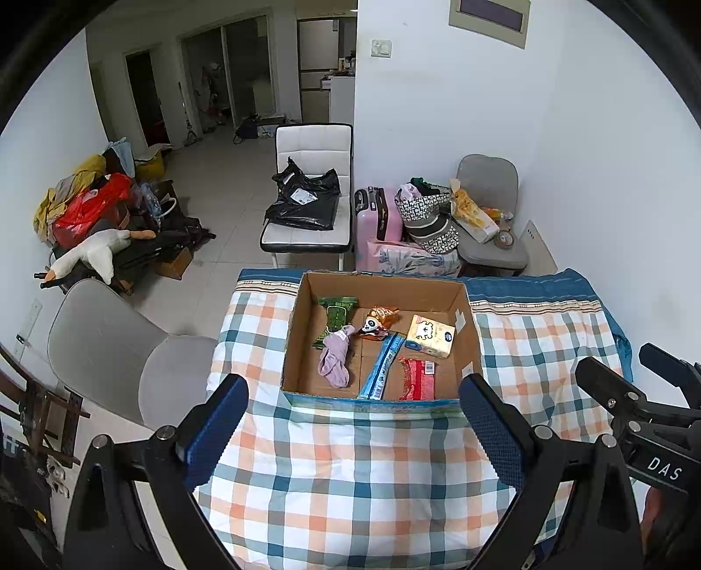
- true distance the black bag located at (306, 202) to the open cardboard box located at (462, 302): 98.3 centimeters
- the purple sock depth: 47.3 centimeters
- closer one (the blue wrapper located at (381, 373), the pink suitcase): The blue wrapper
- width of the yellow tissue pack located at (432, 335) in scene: 9.4 centimeters
